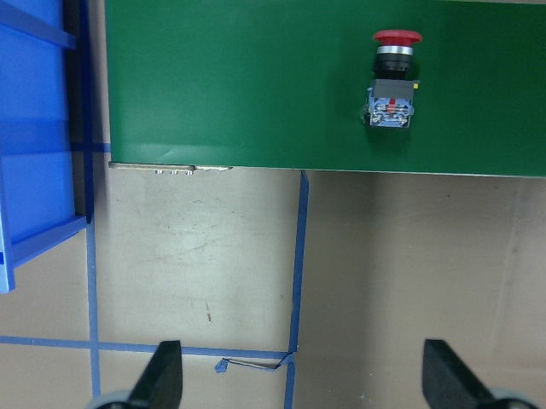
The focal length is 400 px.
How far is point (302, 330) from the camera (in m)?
0.473
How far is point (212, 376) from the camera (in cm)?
48.6
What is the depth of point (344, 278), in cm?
46.0
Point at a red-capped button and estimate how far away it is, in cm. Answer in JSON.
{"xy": [389, 37], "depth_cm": 32.8}
